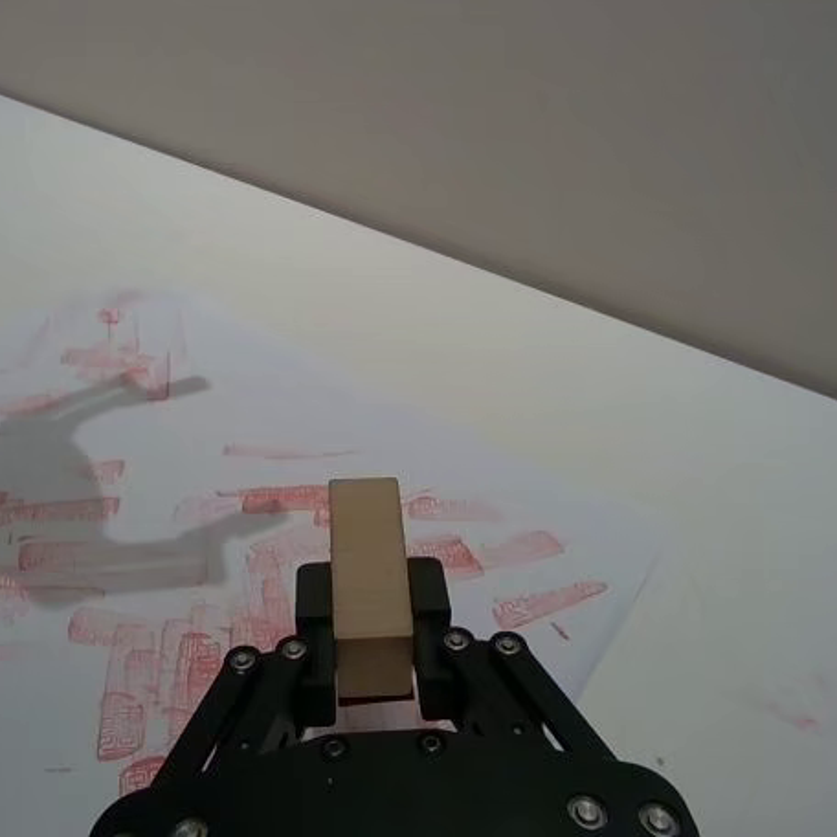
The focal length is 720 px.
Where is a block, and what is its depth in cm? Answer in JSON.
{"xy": [371, 580], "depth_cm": 15.8}
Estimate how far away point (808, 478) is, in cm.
29.6
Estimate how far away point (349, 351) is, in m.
0.35
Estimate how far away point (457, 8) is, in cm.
37.8
